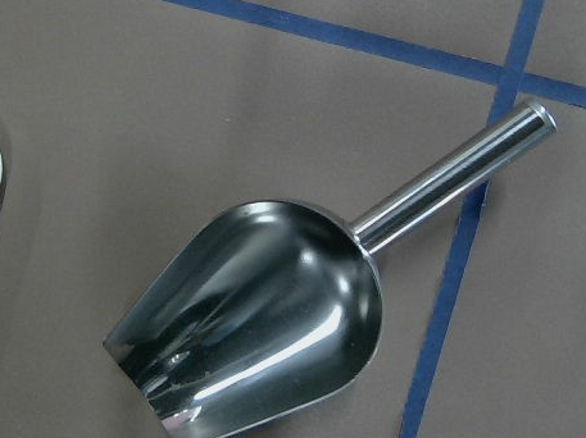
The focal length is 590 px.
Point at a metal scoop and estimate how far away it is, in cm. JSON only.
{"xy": [257, 324], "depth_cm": 28.2}
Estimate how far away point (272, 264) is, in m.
0.27
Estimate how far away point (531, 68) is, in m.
0.29
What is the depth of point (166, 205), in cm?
31.2
